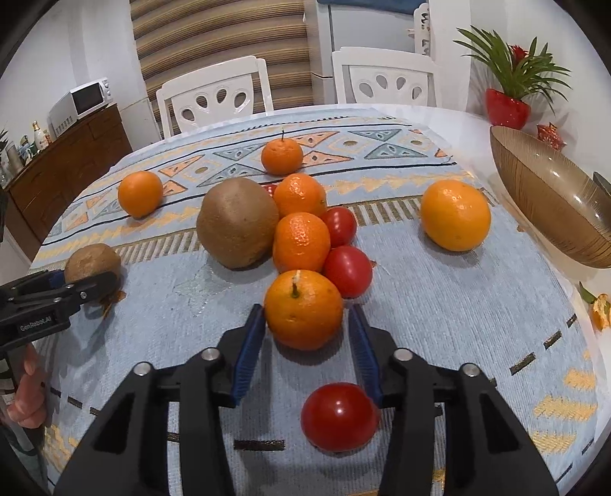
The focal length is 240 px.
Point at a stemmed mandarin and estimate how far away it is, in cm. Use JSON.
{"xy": [303, 308], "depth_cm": 10.3}
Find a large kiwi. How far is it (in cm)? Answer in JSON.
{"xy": [236, 224], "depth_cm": 13.6}
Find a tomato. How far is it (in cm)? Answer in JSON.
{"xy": [338, 417], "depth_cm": 7.2}
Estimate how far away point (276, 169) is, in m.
0.24
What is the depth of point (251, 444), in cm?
8.6
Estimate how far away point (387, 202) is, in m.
0.20
